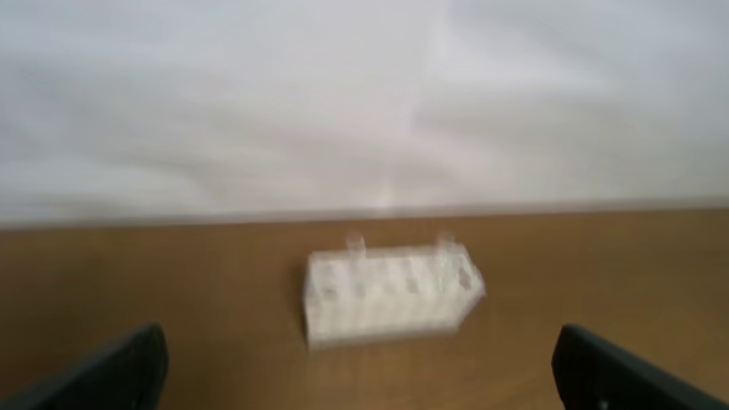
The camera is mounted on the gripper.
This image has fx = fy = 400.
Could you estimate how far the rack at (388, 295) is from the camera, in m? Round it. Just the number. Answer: 0.39
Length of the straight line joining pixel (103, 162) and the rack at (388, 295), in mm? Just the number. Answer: 341
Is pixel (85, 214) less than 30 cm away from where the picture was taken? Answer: No
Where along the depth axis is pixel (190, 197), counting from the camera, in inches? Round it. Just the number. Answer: 20
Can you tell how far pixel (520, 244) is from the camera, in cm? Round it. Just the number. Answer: 59
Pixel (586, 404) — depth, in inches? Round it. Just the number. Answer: 3
